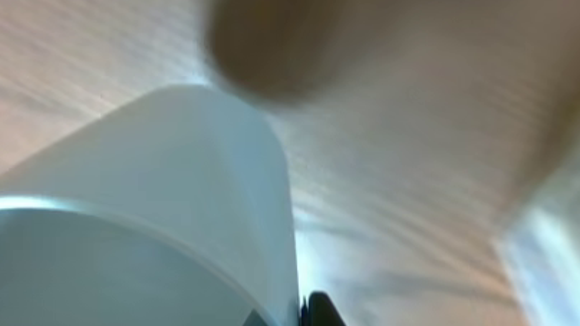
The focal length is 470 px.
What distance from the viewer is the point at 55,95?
22.2 centimetres

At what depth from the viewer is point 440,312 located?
262 mm

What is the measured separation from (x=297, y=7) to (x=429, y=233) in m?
0.13

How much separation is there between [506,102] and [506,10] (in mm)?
41

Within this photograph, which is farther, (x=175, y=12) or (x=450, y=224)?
(x=450, y=224)

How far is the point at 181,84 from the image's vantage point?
217 mm

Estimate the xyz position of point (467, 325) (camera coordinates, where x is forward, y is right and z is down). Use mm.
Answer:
(264, 100, 91)

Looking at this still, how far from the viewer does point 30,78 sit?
0.720 feet

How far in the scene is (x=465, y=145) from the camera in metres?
0.22

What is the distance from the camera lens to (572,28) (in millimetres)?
199

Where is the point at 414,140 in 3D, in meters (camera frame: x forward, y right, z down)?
(0.223, 0.059, -0.011)

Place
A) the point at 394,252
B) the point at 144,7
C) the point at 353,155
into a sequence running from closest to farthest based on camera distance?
the point at 144,7 < the point at 353,155 < the point at 394,252

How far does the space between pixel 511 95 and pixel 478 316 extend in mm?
127

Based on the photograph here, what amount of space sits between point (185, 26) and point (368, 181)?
11.3 cm

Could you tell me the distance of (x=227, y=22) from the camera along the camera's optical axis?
0.673 feet

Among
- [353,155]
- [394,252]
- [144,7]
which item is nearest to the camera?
[144,7]

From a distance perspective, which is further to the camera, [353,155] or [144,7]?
[353,155]

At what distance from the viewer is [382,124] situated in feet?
0.72

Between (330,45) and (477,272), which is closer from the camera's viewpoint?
(330,45)

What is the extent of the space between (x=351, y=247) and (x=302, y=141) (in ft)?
0.21

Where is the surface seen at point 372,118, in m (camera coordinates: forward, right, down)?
(0.219, 0.039, -0.021)

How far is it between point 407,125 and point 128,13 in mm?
136

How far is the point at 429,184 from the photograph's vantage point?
9.10 inches
